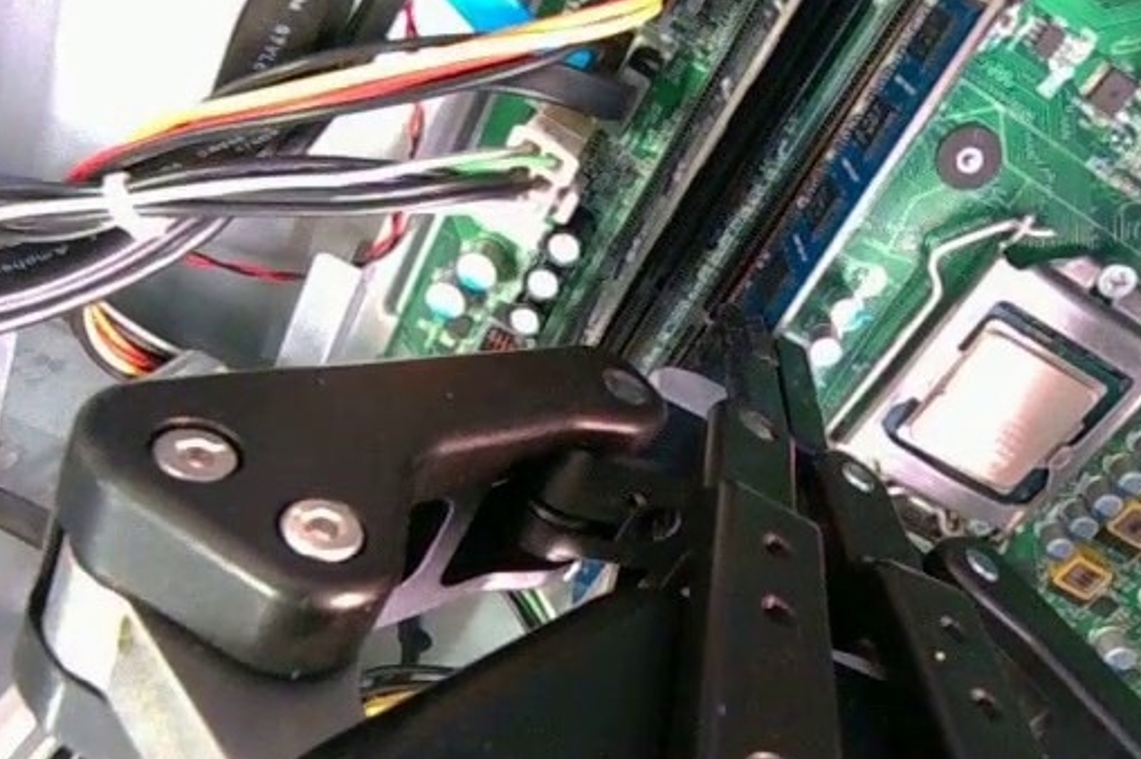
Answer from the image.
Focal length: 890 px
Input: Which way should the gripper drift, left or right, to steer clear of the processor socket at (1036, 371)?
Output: Left.
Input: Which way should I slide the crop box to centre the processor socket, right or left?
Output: Right.
